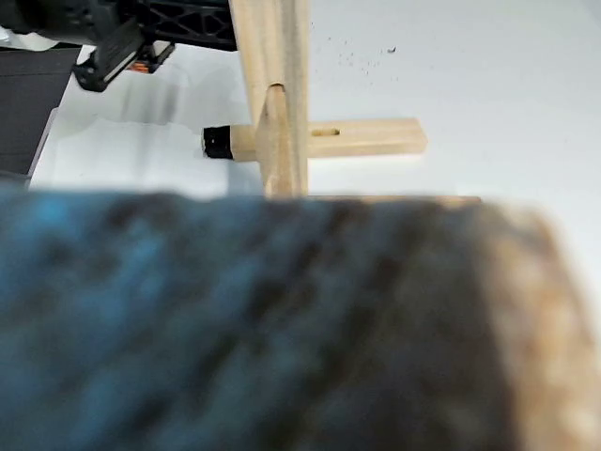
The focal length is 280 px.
Query: How far back from the lens is the spot at pixel <192, 107> (inches)?
Result: 12.7in
Query: How far off is the spot at pixel <593, 237> from whoever took this picture (inches)?
Result: 10.6in
Query: Which lies at a shorter distance from the camera: the spot at pixel <573, 181> or the spot at pixel <213, 437>?
Result: The spot at pixel <213, 437>
Query: What distance separates the spot at pixel <585, 421> from the spot at pixel <215, 37> (inches)?
Result: 9.7in
Query: Which one's further back, the spot at pixel <215, 37> or the spot at pixel <585, 421>?
Result: The spot at pixel <215, 37>
Query: How far is the spot at pixel <593, 128> from me, looking through this camera (inches)?
Result: 12.6in
